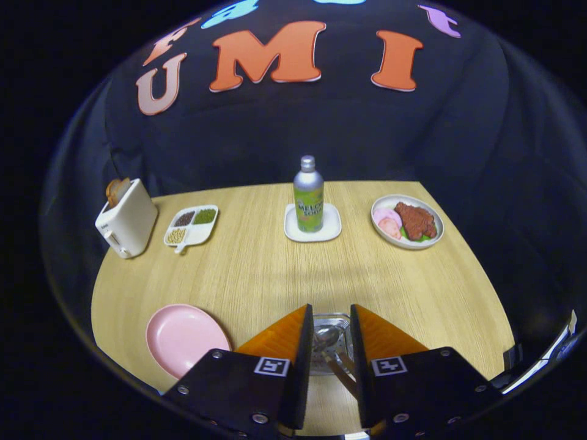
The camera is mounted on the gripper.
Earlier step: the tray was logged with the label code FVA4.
Is the camera closer to the pink plate at x=183, y=337 than to pixel x=181, y=228? True or false?
True
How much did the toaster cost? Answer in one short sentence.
I can't tell its price from the photo.
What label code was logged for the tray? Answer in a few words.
The code was FVA4.
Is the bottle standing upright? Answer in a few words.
Yes, it's upright.
Need to know the nearer one: the wooden table at x=266, y=269 or pixel x=232, y=174.
wooden table at x=266, y=269
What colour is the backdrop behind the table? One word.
Black
Find out if the bottle at x=308, y=194 is farther than 7 in from the camera
True or false?
True
